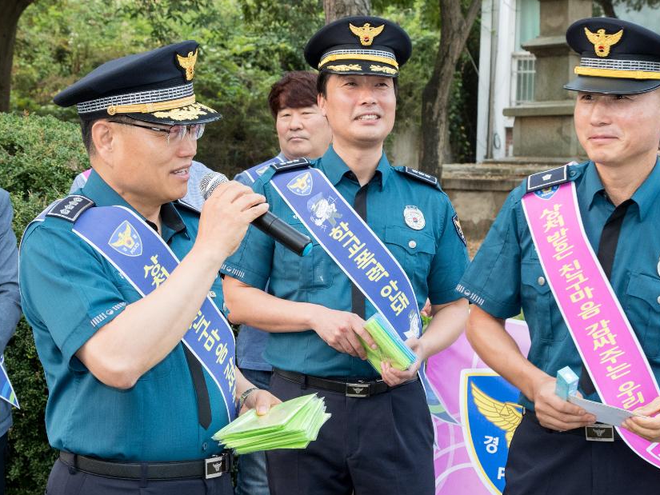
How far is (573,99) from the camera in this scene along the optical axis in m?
13.1

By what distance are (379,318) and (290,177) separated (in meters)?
0.71

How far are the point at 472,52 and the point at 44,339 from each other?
19335mm

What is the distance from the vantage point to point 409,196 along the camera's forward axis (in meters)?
3.49

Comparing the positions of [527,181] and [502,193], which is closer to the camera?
[527,181]

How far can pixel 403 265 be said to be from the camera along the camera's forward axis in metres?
3.37

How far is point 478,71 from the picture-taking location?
20.0 m

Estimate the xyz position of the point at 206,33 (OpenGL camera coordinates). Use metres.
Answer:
(-1.79, 3.12, -14.98)

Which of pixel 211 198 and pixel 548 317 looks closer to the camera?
pixel 211 198

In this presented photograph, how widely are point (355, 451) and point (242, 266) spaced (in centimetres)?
71

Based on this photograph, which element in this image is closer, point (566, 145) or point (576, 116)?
point (576, 116)

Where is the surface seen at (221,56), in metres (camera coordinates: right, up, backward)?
(-1.52, 2.67, -14.41)

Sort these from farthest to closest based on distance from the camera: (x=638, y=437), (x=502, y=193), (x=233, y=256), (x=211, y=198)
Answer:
(x=502, y=193), (x=233, y=256), (x=638, y=437), (x=211, y=198)

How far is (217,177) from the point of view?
310 cm

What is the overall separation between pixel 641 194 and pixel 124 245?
1.42m

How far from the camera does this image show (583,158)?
13569mm

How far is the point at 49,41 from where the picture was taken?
631 inches

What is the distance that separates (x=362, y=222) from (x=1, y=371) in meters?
1.48

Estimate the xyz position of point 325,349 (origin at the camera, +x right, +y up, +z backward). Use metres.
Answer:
(-0.02, -0.32, -3.23)

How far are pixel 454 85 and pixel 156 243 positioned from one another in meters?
17.7

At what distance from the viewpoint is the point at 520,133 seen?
14.1m

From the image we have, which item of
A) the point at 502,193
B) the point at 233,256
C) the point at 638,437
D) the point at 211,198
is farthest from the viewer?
the point at 502,193

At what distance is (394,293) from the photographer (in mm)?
3291
